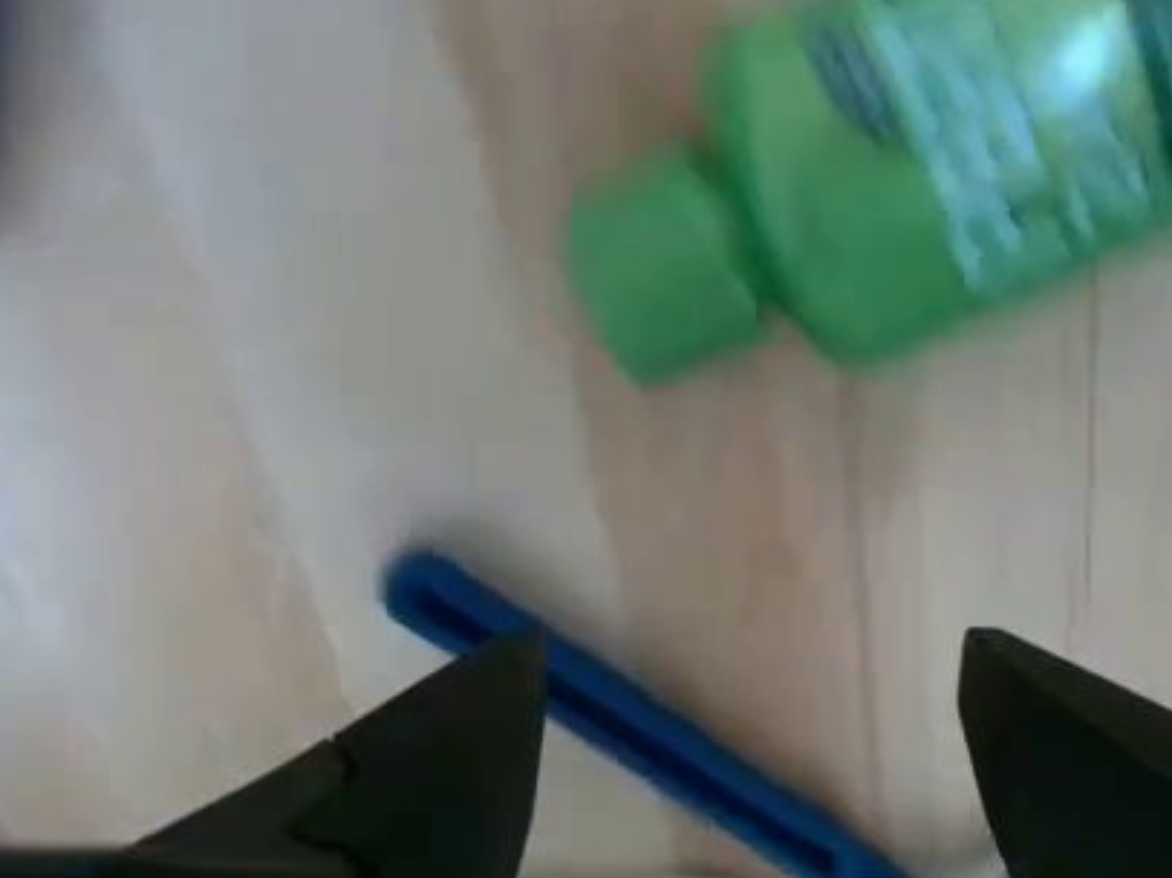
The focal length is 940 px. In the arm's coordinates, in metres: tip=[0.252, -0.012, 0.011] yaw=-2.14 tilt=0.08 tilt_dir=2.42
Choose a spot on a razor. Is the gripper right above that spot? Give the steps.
Razor: pixel (665, 761)
Where the gripper would land: (743, 548)
Gap right in the picture ≈ -0.010 m
Gap up in the picture ≈ -0.036 m
Picture right, in the arm's axes = (cos(yaw), sin(yaw)) = (cos(-2.14), sin(-2.14)) = (-0.539, -0.842)
Picture up, in the arm's axes = (-sin(yaw), cos(yaw)) = (0.842, -0.539)
Move = gap right × picture right + gap up × picture up = -0.010 × (-0.539, -0.842) + (-0.036) × (0.842, -0.539) = (-0.025, 0.028) m
New position = tip + move = (0.252, -0.012) + (-0.025, 0.028) = (0.227, 0.016) m
Distance to move = √((-0.025)² + 0.028²) = 0.038 m
Lined up (within 0.02 m)? 0.038 ≥ 0.02, so no
